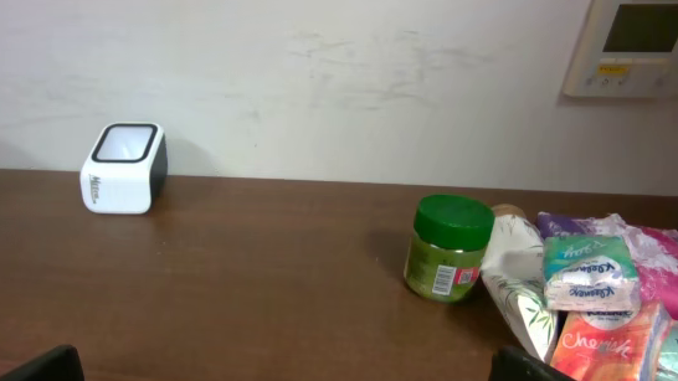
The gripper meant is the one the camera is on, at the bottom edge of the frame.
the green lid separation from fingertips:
0.287 m.
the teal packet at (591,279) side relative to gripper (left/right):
Right.
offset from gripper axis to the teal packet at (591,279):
Right 0.216 m and down 0.082 m.
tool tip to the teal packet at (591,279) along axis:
0.166 m.
